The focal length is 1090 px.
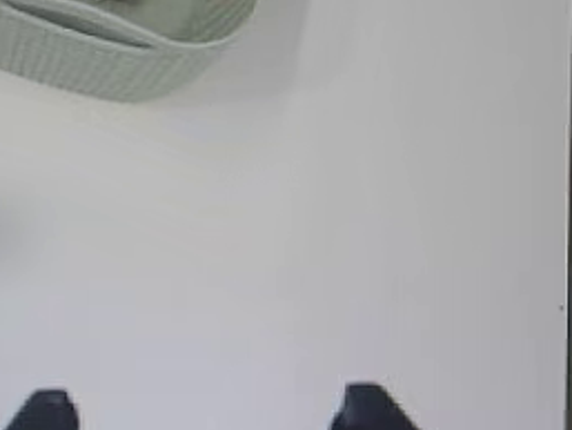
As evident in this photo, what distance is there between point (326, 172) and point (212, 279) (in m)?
0.088

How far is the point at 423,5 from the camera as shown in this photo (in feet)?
2.054

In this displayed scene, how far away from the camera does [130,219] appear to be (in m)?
0.517

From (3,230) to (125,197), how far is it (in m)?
0.061

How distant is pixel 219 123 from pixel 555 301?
201 millimetres

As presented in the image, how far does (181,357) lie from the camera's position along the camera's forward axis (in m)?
0.503

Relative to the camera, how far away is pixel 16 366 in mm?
474

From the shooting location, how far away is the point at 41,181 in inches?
19.97

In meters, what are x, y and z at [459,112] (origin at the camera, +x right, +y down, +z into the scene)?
(0.095, -0.057, 0.609)

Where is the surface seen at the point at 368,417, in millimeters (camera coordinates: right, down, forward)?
(8, 20, 110)

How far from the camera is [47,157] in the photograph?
0.512 meters

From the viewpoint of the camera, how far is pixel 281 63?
1.897ft

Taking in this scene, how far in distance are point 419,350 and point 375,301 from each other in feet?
0.106

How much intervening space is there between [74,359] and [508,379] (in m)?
0.221

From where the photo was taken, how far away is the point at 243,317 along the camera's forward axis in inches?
20.53

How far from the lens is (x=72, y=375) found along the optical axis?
0.482 meters

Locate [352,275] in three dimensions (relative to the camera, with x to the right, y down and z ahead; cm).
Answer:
(3.3, 3.0, 55.1)

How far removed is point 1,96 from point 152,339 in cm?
13.7
